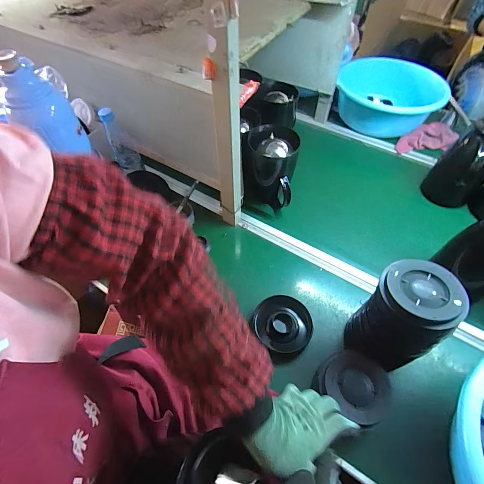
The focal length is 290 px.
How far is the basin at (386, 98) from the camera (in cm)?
105.6
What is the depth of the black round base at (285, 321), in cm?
61.0
